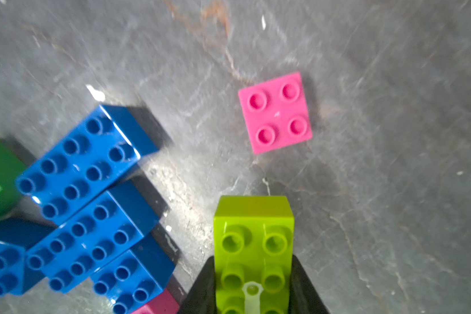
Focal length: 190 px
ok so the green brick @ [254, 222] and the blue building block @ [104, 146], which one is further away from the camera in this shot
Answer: The blue building block.
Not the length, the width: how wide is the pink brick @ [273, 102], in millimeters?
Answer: 32 millimeters.
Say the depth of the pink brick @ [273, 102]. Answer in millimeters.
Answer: 96 millimeters.
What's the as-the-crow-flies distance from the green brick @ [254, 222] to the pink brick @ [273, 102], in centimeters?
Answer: 5.5 centimeters.
